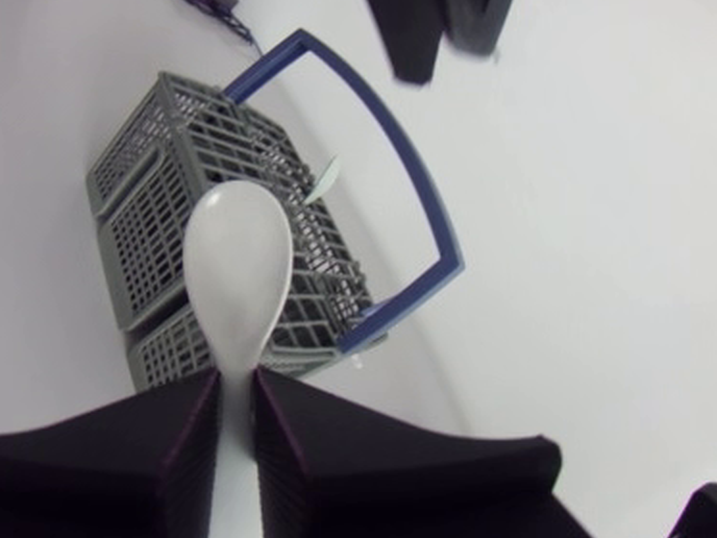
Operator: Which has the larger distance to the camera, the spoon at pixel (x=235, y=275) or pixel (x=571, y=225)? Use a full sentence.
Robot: Given the spoon at pixel (x=235, y=275) and pixel (x=571, y=225), the farther one from the lens is pixel (x=571, y=225).
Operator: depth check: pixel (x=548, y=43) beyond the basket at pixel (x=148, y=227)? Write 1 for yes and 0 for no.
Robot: 1
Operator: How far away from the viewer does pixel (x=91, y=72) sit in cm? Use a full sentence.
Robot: Judging by eye, pixel (x=91, y=72) is 38.4 centimetres from the camera.
